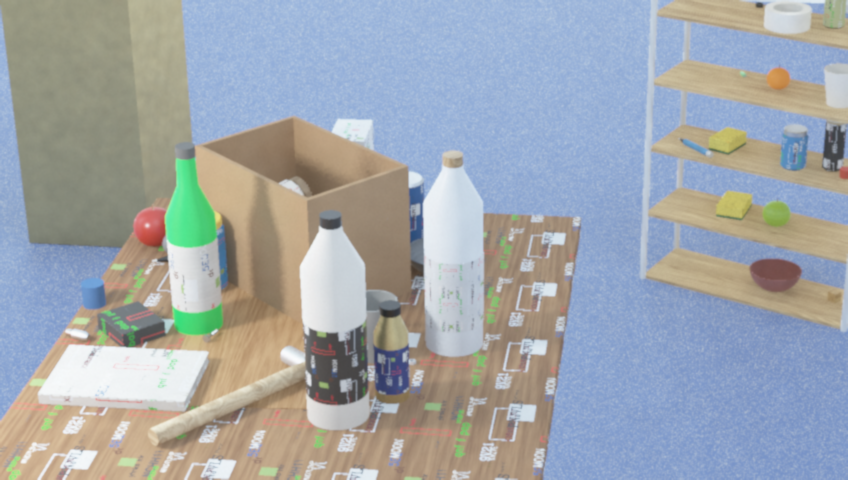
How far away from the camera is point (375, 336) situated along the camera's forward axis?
2.475 metres

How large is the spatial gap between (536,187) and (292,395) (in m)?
2.921

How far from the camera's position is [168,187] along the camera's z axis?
16.941ft

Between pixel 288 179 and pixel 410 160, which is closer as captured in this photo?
pixel 288 179

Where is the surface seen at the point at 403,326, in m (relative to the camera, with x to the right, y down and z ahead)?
(-0.029, 0.123, 2.474)

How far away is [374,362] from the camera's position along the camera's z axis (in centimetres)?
250.0

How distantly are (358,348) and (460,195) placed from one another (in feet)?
0.951

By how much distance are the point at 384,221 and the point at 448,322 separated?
0.224 meters

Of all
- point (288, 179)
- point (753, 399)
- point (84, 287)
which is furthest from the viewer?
point (753, 399)

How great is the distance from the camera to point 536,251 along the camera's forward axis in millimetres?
2961

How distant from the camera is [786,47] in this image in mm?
6536

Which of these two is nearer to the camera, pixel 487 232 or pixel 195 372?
pixel 195 372

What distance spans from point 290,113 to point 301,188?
313.2 centimetres

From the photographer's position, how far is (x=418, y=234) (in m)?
2.964

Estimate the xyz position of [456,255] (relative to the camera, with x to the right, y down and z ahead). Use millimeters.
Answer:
(48, 23, 2561)

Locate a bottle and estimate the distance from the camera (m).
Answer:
[453,262], 2.566 m

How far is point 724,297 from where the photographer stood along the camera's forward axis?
15.336 ft

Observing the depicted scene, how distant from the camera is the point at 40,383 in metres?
2.577
